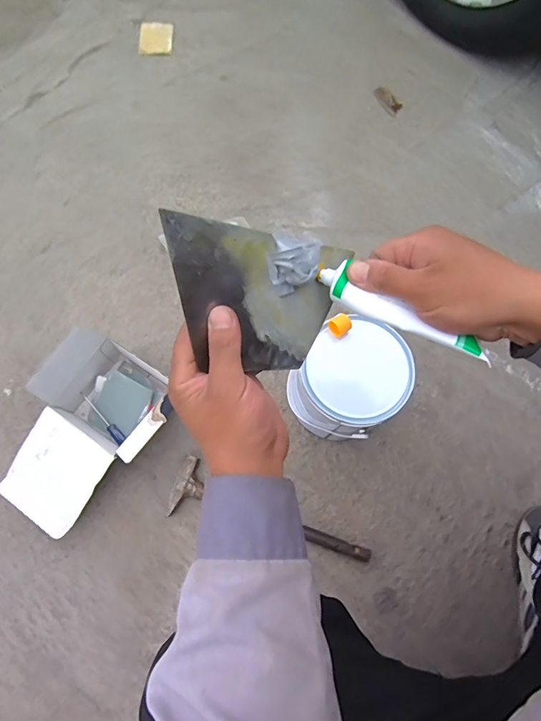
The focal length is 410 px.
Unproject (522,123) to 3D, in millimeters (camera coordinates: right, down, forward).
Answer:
(559, -527, 901)

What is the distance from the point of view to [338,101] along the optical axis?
0.909 metres

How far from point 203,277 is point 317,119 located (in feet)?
2.570

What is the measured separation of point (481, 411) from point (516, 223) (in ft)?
1.337

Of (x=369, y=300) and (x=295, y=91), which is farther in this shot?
(x=295, y=91)

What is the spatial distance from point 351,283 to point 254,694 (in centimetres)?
27.5

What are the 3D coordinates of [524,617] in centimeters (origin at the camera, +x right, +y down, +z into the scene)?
(35.2, 35.6, 56.2)

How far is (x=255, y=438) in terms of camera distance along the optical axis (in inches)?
10.97

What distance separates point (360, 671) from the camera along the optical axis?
344 mm

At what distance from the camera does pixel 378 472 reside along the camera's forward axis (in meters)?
0.660

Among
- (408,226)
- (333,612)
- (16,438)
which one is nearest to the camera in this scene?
(333,612)

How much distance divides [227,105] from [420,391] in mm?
731

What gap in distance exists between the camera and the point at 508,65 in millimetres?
940

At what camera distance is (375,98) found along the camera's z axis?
35.92 inches

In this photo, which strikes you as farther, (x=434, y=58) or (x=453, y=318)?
(x=434, y=58)

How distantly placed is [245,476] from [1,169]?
0.881 m

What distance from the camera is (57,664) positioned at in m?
0.573

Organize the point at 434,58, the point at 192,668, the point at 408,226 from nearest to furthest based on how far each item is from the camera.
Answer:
the point at 192,668 < the point at 408,226 < the point at 434,58

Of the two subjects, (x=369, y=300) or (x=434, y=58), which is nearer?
(x=369, y=300)

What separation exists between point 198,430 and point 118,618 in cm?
48.3

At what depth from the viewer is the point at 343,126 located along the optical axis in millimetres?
892

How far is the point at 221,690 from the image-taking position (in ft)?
0.759

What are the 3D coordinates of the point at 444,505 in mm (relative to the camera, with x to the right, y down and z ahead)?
(279, 233, 651)
